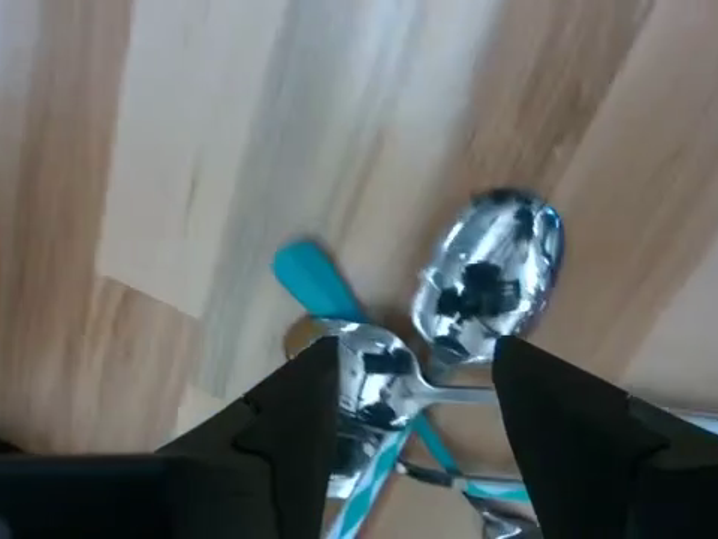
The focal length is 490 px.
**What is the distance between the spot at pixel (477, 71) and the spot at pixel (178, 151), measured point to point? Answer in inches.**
3.7

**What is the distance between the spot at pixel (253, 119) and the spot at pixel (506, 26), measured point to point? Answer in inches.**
2.9

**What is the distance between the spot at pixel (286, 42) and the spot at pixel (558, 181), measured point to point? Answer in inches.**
3.3

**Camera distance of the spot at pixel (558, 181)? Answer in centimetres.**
13.0

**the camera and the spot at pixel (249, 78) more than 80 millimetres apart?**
Yes

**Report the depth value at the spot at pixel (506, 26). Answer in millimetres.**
121

